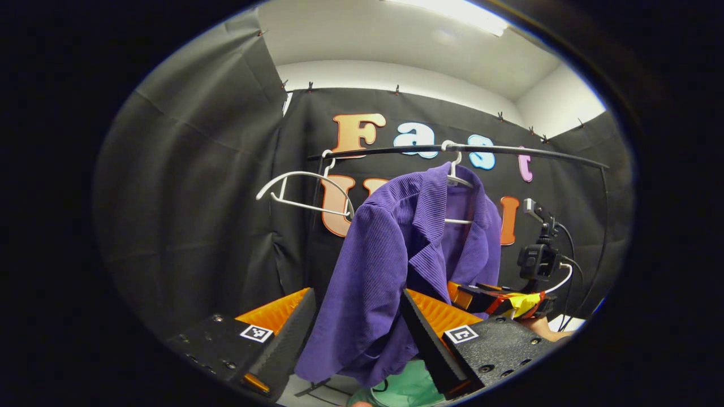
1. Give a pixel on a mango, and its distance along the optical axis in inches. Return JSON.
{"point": null, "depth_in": null}
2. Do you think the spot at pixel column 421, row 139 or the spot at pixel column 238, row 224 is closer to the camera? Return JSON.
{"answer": "spot at pixel column 238, row 224"}
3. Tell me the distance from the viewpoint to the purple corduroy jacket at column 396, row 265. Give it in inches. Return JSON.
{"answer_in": 8.9}
